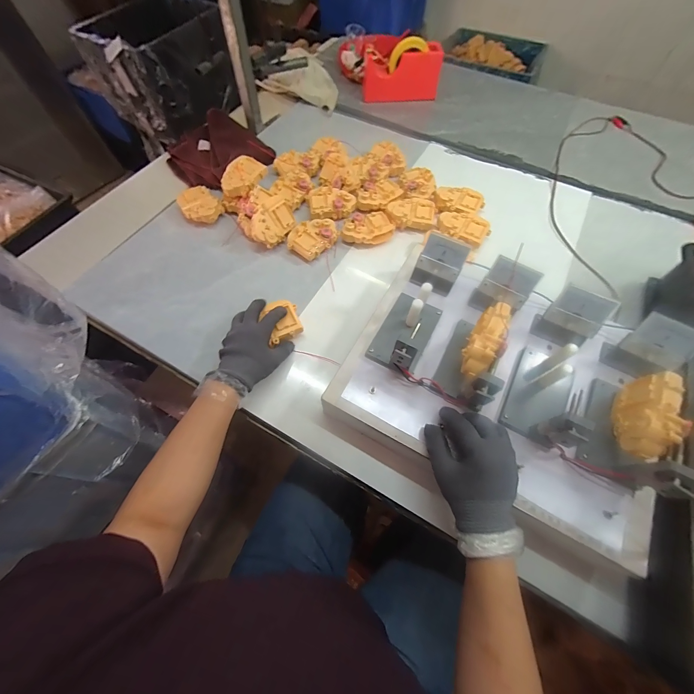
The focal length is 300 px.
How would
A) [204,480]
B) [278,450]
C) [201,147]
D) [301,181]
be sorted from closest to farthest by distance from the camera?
1. [204,480]
2. [301,181]
3. [201,147]
4. [278,450]

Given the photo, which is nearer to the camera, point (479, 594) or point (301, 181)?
point (479, 594)

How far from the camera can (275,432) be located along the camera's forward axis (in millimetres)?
460

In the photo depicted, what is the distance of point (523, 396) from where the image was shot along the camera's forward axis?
38.8cm

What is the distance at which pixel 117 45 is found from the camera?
1.242 m

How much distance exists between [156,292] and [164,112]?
1.443 metres

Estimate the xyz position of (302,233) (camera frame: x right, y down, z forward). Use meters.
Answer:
(-0.086, -0.222, 0.585)

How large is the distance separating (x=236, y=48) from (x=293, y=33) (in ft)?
6.333

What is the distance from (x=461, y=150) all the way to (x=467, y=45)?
1839 mm

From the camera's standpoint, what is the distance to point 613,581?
372 mm

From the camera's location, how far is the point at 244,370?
0.415 meters

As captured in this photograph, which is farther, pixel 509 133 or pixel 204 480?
pixel 509 133

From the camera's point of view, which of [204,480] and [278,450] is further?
[278,450]

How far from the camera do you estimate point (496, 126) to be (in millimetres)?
792

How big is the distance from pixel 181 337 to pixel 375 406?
0.349 metres

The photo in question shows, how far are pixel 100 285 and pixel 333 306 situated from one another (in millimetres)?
422

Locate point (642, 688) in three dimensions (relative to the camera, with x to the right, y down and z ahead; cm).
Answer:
(75.3, 86.9, 76.4)

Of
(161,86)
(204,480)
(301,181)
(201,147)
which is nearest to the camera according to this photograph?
(204,480)

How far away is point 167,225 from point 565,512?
0.813 meters

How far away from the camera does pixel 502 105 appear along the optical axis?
82.5cm

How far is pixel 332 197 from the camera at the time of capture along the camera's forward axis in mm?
638

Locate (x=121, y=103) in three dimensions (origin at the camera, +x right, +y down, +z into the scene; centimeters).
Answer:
(-112.3, -121.1, 149.1)

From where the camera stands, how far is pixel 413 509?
1.298 ft
